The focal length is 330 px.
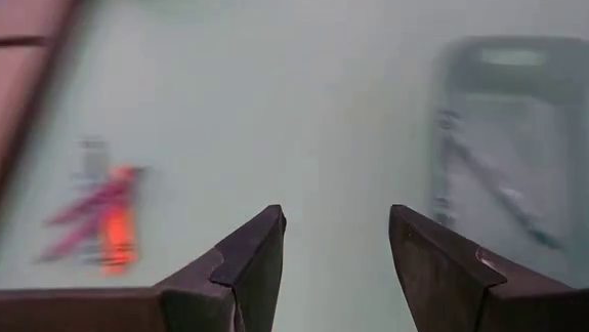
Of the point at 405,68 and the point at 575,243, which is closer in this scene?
the point at 575,243

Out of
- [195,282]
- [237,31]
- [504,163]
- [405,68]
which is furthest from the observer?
[237,31]

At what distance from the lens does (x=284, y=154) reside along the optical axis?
281mm

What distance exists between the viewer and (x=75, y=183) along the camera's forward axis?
313 mm

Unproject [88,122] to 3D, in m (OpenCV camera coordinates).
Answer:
(-0.211, -0.045, 0.344)

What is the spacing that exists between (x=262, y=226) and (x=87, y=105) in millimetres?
349

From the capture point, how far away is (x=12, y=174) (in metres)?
0.33

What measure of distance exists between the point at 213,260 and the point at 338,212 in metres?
0.19

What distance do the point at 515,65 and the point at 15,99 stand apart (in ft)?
1.50

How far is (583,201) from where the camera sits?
21.0 cm

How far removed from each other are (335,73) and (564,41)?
16.5 cm

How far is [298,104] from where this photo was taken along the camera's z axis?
0.972 ft

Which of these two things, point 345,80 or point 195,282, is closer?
point 195,282

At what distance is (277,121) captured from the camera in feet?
0.97

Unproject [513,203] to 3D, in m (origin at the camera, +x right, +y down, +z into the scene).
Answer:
(0.152, 0.026, 0.224)

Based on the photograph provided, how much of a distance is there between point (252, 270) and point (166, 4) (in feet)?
1.33

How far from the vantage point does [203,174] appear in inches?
11.49

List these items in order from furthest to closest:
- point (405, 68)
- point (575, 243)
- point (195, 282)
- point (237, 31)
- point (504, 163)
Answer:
point (237, 31)
point (405, 68)
point (504, 163)
point (575, 243)
point (195, 282)

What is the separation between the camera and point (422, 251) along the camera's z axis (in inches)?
3.16

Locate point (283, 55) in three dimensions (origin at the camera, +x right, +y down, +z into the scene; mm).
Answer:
(-11, -106, 319)

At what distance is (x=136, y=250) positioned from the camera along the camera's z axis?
0.914 feet

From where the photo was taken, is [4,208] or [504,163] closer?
[504,163]

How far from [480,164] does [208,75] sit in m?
0.26
